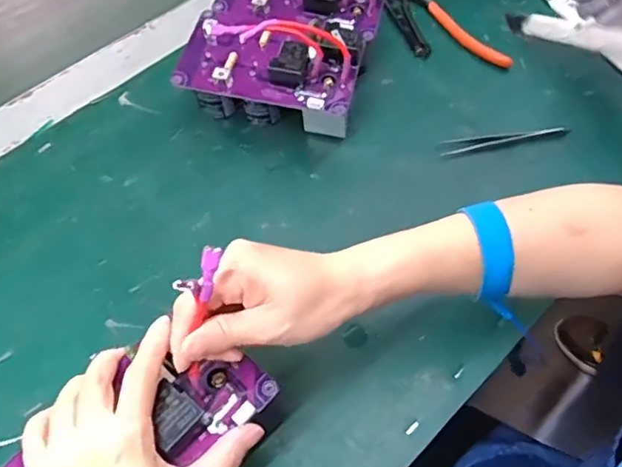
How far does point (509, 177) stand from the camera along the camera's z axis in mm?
478

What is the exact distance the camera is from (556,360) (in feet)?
3.671

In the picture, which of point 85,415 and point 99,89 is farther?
point 99,89

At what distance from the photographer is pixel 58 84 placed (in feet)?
1.747

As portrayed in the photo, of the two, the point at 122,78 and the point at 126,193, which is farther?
the point at 122,78

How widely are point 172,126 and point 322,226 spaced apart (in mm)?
159

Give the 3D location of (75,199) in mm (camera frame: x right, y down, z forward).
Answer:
(-182, -28, 477)

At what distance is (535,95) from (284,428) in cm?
36.0

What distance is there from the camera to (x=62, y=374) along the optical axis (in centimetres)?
41.6

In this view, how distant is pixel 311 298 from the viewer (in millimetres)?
300

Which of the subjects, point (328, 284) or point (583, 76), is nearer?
point (328, 284)

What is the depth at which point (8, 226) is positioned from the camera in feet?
1.530

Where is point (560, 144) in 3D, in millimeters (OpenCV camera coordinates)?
(217, -77, 479)

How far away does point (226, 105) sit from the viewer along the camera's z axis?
491mm

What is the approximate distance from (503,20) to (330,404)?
15.29 inches

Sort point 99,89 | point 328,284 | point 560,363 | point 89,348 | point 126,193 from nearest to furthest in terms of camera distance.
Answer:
point 328,284 < point 89,348 < point 126,193 < point 99,89 < point 560,363

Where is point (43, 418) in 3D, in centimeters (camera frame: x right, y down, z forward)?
(-14.0, 9.7, 33.1)

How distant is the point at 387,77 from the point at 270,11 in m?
0.116

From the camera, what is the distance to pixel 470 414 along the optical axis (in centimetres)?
60.9

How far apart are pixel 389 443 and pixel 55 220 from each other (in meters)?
0.298

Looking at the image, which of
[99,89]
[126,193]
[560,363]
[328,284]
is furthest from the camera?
[560,363]

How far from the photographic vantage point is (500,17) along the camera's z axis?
535 mm

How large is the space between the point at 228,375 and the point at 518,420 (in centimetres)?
102.3
